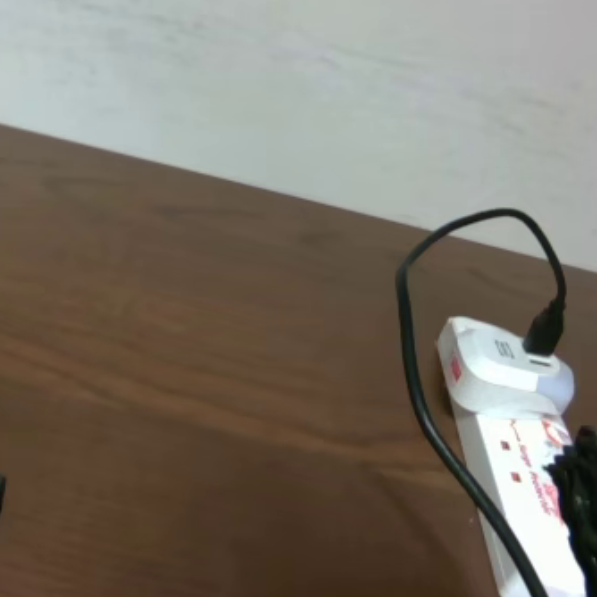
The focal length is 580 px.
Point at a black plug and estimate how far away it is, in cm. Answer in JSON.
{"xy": [546, 329], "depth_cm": 33.3}
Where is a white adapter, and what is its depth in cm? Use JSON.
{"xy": [510, 385], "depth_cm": 32.5}
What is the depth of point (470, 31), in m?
0.53
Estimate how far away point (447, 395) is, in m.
0.38
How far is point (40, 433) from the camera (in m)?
0.29
